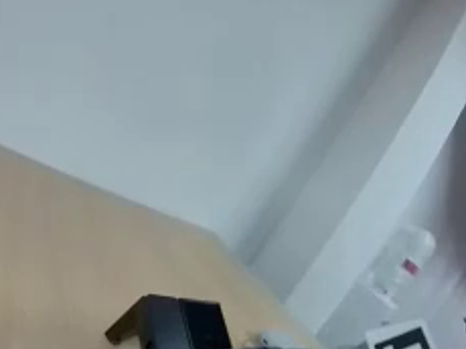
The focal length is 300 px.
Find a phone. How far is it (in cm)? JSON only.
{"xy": [173, 325], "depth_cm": 30.5}
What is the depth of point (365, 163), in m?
1.177
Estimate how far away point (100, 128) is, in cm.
73.6
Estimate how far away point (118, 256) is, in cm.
53.8
